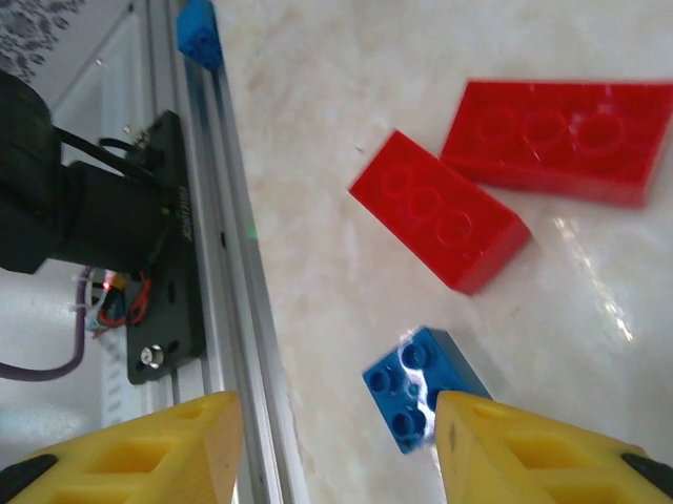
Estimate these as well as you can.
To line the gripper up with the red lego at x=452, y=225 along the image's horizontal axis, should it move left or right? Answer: right
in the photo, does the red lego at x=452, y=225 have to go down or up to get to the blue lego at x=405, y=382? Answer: down
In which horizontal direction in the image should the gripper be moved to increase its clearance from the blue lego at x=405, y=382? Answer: left
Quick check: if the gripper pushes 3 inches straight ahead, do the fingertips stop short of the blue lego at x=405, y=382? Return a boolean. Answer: false
